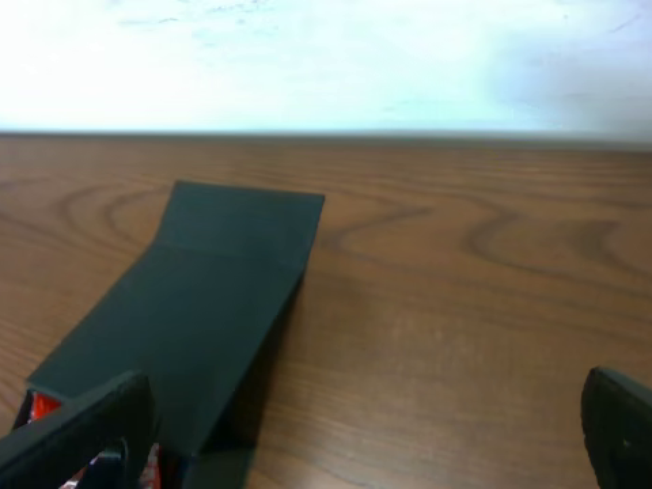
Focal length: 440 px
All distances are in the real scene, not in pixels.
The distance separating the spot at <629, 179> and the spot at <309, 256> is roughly 28.8cm.
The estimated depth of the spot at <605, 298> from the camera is 32.0cm.
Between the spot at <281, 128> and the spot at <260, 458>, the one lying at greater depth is the spot at <281, 128>.
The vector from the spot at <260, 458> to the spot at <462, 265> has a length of 24.4cm.
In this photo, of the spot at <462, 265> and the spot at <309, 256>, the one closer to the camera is the spot at <462, 265>.
